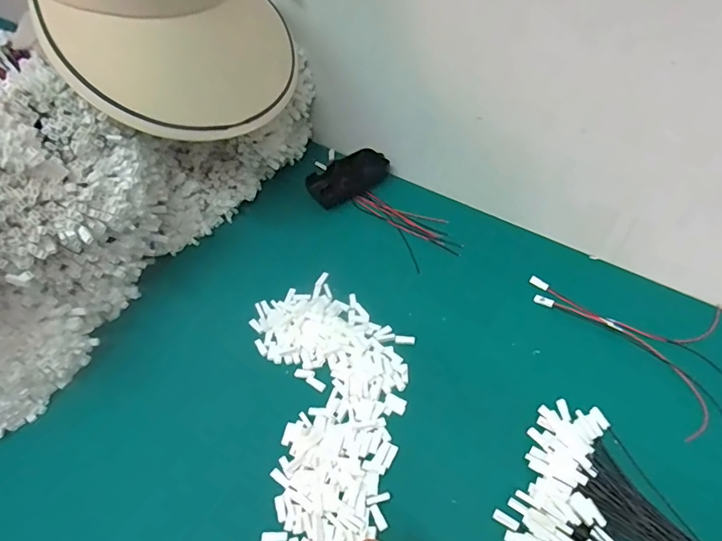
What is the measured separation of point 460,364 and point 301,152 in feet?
1.249

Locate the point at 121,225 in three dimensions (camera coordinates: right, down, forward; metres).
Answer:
(-0.228, -0.043, 0.478)

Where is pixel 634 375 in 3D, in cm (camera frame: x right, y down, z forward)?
(25.3, 9.7, 44.6)

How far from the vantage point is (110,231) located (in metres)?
0.474

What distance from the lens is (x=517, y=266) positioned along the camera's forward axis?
0.536m

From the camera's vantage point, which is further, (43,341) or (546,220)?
(546,220)

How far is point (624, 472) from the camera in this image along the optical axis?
390 millimetres

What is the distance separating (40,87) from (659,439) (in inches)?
23.98

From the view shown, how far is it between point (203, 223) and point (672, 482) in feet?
1.771

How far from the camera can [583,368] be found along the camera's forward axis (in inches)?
17.84

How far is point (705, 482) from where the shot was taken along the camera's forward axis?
1.252 feet

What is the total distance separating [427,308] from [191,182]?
0.314 meters

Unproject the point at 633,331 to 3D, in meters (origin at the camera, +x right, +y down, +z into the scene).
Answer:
(0.269, 0.060, 0.474)

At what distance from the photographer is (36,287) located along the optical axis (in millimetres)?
452

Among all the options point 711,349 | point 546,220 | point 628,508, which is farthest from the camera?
point 546,220

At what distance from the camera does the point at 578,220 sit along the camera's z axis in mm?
511

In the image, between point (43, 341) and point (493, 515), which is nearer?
point (493, 515)

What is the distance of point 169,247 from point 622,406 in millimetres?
502

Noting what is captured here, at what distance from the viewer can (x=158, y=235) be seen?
1.811 feet

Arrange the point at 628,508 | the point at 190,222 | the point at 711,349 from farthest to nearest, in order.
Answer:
the point at 190,222
the point at 711,349
the point at 628,508

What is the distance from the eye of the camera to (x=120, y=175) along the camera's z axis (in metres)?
0.467

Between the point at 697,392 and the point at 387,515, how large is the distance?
0.297 metres

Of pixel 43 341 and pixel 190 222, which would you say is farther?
pixel 190 222
